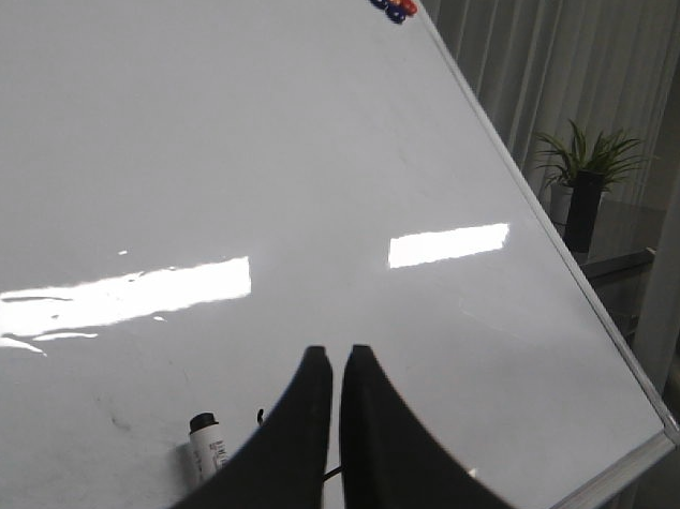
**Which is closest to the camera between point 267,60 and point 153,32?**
point 153,32

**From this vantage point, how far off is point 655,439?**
52.7cm or so.

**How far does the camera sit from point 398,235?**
Roughly 48.0cm.

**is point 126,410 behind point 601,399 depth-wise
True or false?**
False.

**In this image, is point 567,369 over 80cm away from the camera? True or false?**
False.

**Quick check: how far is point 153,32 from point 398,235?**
Close to 26.8cm.

